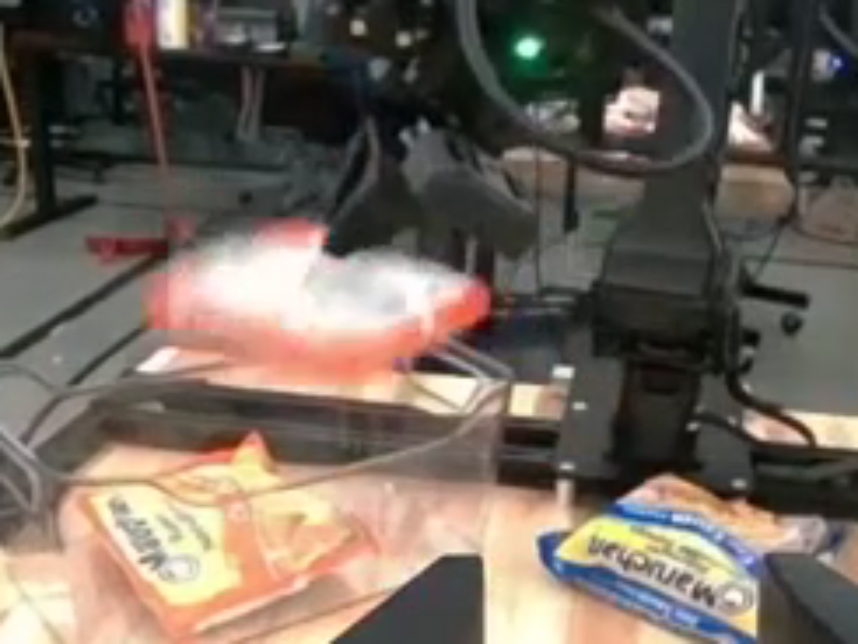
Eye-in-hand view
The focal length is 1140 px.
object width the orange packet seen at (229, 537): 9 cm
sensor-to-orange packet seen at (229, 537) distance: 55 cm
